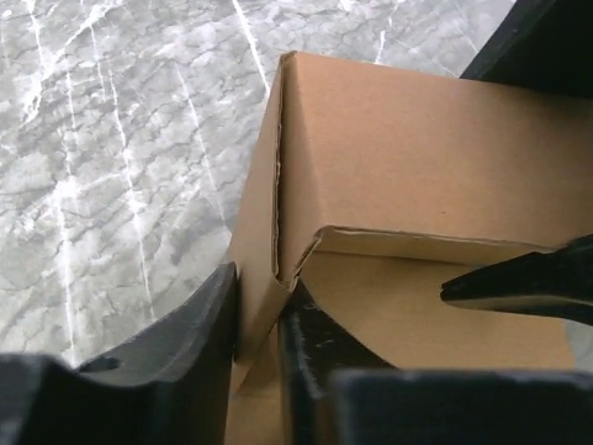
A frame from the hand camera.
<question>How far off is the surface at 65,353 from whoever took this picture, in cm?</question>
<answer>About 16.5 cm from the camera.</answer>
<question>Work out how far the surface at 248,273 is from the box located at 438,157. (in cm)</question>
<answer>Best guess: 5.6 cm.</answer>
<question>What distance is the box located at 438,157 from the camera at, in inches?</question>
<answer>The box located at 438,157 sits about 3.9 in away.</answer>
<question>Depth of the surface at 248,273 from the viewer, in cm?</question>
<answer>The camera is 12.6 cm from the surface at 248,273.</answer>
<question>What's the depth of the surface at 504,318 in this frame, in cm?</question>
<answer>Approximately 20.8 cm.</answer>
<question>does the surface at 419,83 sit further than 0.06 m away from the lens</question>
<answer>yes</answer>
